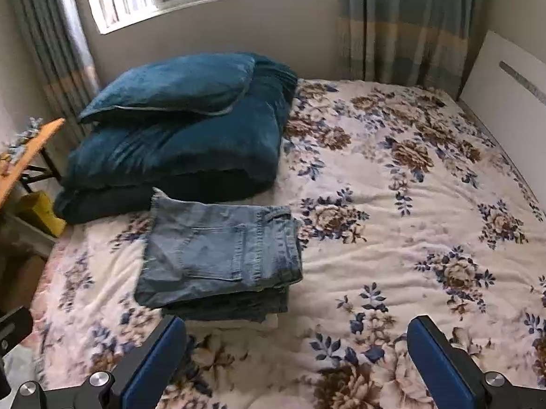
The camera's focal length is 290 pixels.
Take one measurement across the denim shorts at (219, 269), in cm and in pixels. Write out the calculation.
Physical size ≈ 25.3 cm
Edge pixels: (213, 320), (228, 205)
Size in pixels = √((228 - 213)² + (320 - 205)²) = 116 px
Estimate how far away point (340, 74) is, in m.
1.520
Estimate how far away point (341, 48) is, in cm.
138.6
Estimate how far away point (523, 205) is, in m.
0.862
